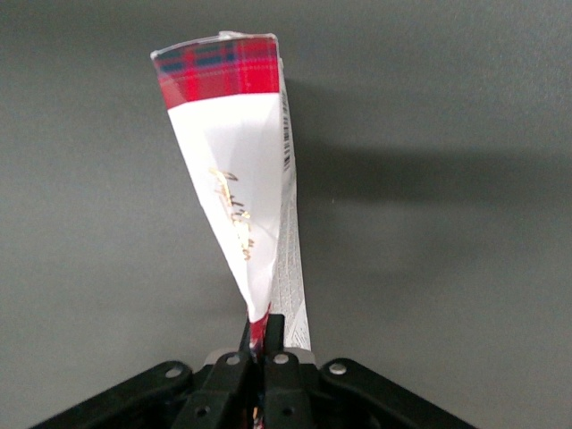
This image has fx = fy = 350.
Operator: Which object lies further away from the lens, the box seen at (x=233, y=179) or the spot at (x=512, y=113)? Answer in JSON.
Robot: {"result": "spot at (x=512, y=113)"}
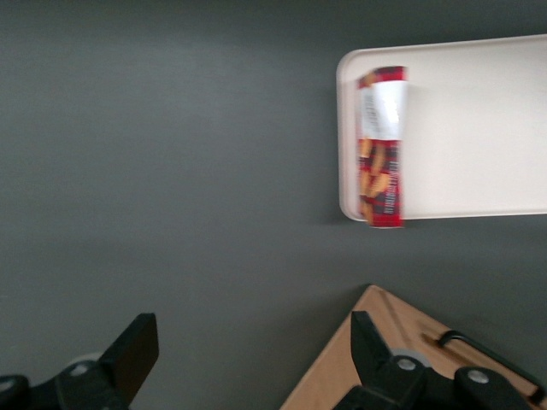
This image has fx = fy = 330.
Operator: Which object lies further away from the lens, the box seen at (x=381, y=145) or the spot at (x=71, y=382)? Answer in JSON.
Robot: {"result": "box seen at (x=381, y=145)"}
